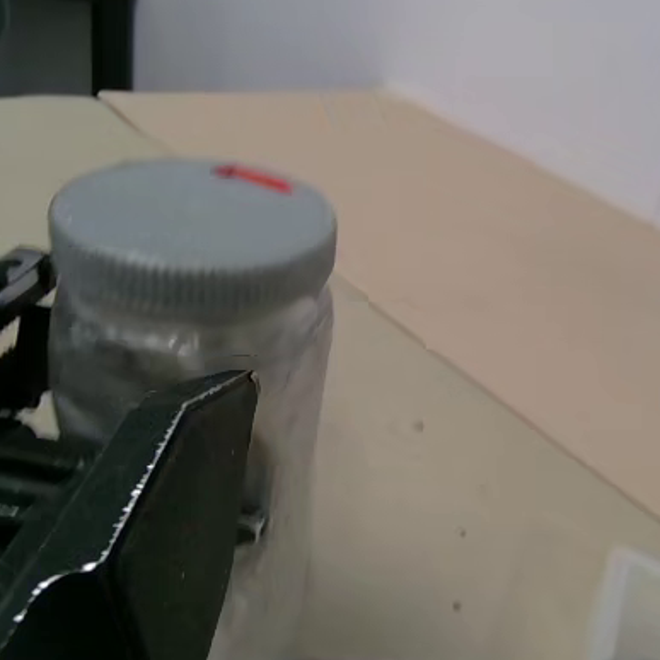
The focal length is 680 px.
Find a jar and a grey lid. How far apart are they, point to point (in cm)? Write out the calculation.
Jar: pixel (193, 265), depth ≈ 11.0 cm
Grey lid: pixel (171, 236), depth ≈ 11.3 cm
Offset across the image ≈ 0.7 cm
Depth offset = 11.3 − 11.0 = 0.3 cm
Distance = √(offset across the image² + depth offset²) = √(0.7² + 0.3²) = 0.8 cm
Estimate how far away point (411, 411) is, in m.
0.352
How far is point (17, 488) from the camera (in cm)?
12.0
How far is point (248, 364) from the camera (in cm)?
12.5
